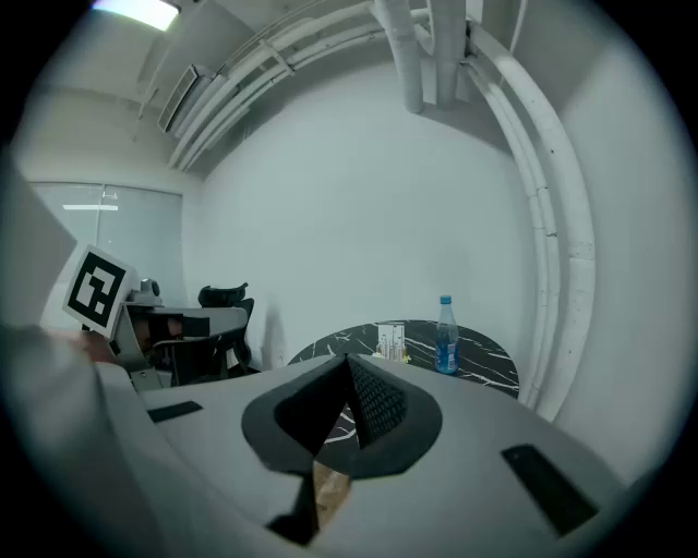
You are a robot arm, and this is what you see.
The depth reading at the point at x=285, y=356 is 130.4 cm.
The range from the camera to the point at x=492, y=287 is 69.4 cm.
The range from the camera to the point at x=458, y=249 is 75.5 cm.
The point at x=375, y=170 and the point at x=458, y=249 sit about 65.4 cm from each other.
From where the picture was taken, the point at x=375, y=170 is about 88.5 cm away.
